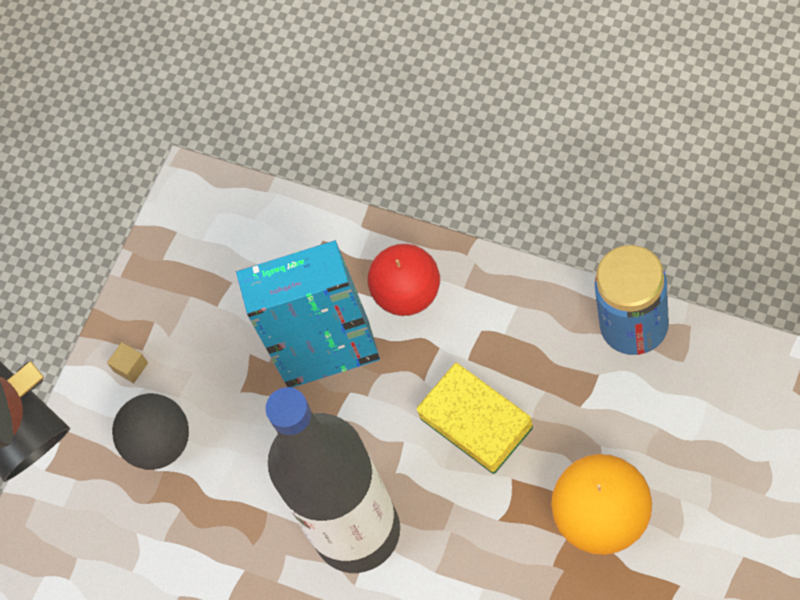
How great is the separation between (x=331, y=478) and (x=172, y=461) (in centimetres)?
26.4

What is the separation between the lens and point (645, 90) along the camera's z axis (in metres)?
2.570

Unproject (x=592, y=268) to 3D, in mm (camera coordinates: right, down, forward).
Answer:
(251, -41, 2475)

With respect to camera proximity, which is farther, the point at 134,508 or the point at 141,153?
the point at 141,153

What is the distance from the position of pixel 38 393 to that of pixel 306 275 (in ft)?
3.519

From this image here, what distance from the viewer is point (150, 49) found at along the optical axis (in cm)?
271.4

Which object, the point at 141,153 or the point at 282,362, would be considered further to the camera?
the point at 141,153

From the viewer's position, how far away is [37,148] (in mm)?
2674

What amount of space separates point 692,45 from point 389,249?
3.451 feet

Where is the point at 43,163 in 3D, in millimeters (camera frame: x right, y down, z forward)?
(-500, -192, 2663)

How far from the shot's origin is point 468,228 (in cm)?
252.5

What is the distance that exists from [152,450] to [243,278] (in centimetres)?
18.5

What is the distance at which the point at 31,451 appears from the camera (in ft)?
4.992

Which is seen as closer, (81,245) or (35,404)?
(35,404)

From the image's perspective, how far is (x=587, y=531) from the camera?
152.7 cm

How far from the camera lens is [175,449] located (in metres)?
1.632

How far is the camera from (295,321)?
156.6cm

